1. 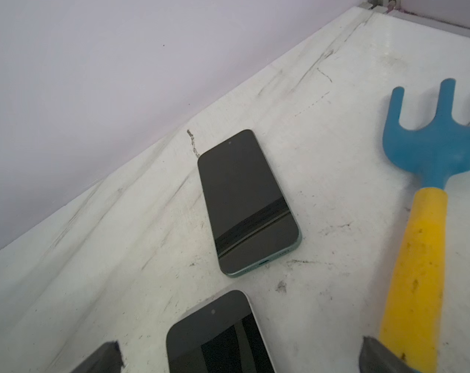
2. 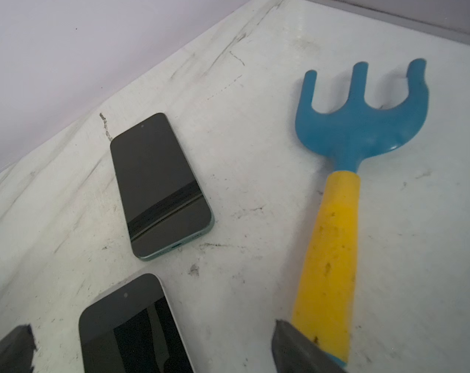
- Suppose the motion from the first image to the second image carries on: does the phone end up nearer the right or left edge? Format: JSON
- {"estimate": "left"}
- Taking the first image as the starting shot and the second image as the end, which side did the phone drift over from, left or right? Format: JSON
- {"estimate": "right"}
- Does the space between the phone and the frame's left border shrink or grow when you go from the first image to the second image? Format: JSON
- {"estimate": "shrink"}
